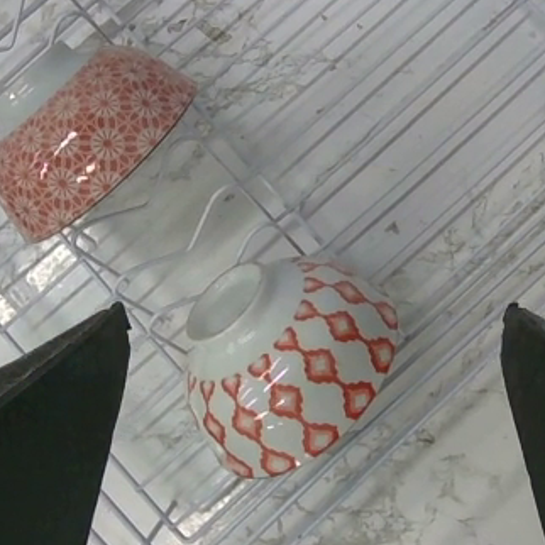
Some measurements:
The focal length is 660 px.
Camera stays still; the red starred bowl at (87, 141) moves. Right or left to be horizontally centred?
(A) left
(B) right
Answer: B
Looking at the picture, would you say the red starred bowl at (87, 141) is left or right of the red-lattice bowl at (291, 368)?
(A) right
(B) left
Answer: B
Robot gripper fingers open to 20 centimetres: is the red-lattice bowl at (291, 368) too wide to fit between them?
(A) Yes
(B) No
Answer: B
